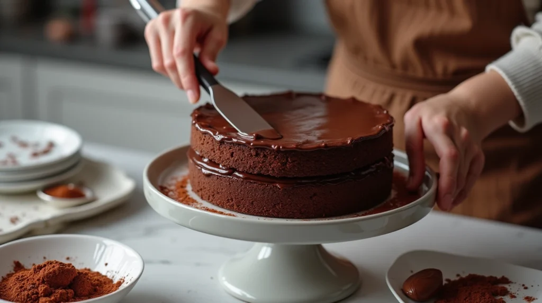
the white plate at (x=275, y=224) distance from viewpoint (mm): 940
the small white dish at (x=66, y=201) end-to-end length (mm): 70
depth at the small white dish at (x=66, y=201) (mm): 1218
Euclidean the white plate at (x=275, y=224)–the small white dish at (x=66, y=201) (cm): 38
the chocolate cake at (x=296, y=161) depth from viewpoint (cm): 99
